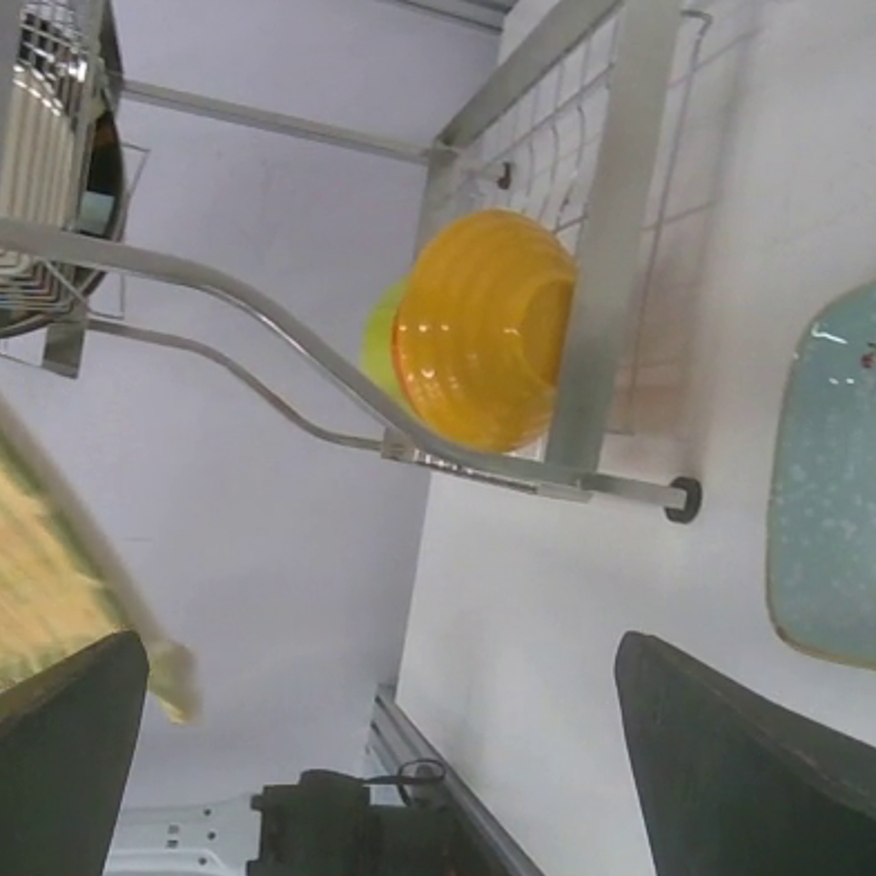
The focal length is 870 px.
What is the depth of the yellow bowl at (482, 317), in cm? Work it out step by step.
Real span ≈ 8.4 cm
Edge pixels: (396, 313), (563, 343)
Span in pixels = √((563 − 396)² + (343 − 313)²) = 170 px
Depth = focal length × real span / span in pixels = 870 × 8.4 / 170 = 43.0 cm
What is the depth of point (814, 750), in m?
0.09
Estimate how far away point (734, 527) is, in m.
0.40
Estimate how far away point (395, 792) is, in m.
0.78
